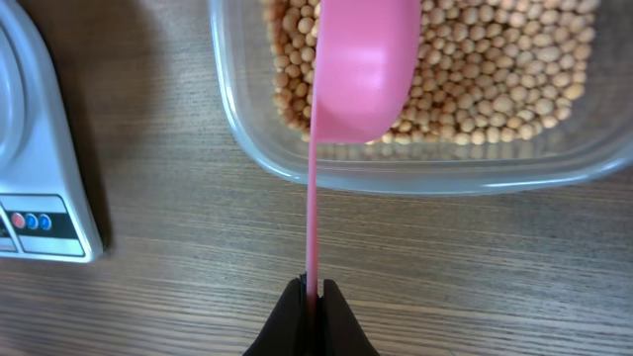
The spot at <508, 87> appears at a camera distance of 14.0 cm.
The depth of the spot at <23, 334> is 32.2 cm.
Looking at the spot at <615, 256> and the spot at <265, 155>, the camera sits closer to the spot at <265, 155>.
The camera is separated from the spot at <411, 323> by 21.7 cm.
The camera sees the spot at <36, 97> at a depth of 21.6 cm.
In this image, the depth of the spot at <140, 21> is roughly 21.0 cm.
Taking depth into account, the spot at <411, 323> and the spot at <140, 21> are 27.3 cm apart.
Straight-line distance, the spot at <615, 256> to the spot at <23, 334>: 49.7 cm.
